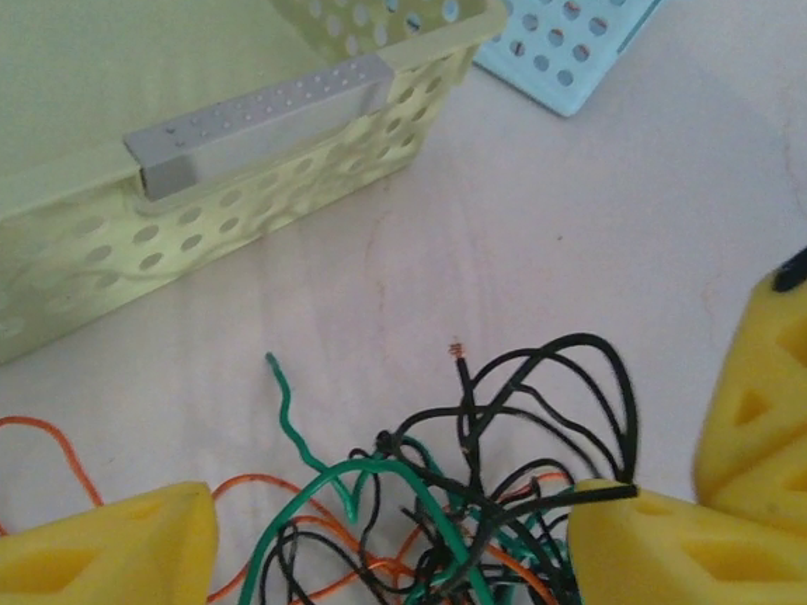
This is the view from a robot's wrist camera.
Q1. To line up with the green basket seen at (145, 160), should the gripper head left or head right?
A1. left

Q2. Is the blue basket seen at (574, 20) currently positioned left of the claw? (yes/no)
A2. no

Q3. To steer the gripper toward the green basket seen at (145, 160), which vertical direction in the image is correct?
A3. up

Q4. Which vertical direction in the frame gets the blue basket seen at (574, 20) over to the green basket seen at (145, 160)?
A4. down

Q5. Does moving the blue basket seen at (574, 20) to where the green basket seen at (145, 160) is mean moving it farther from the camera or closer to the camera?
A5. closer

